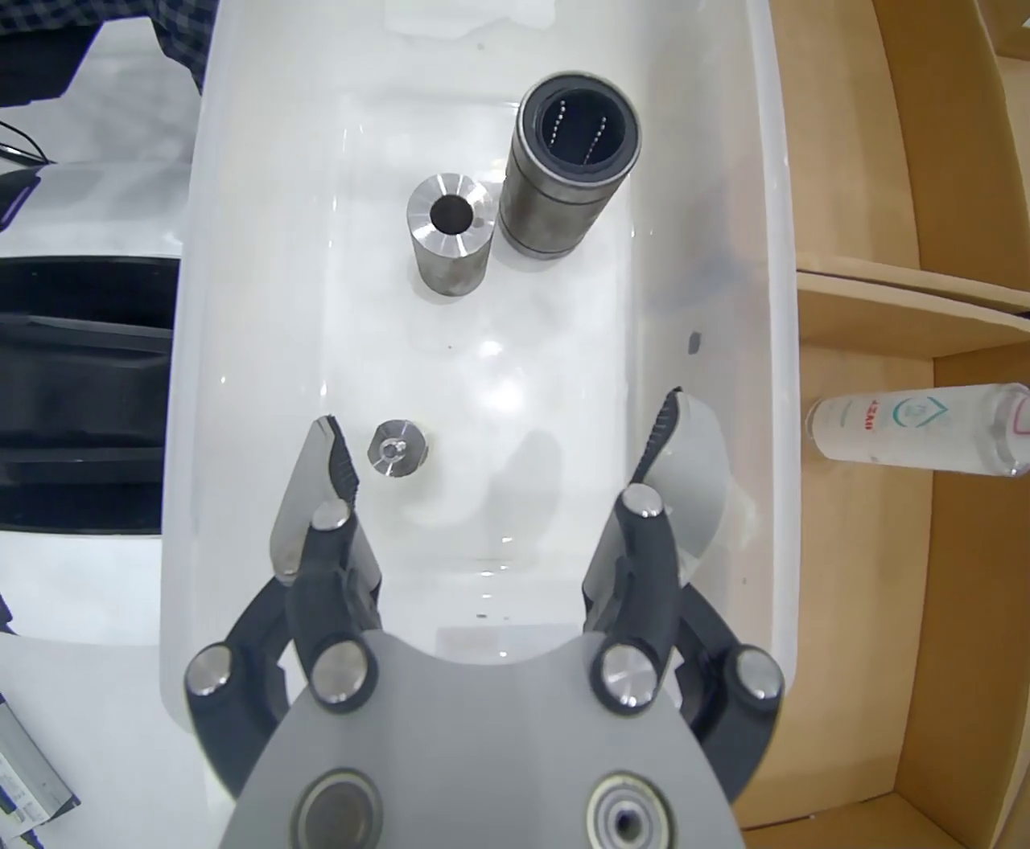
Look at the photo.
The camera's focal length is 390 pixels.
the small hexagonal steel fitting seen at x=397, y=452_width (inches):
1
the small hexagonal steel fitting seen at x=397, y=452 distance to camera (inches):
6
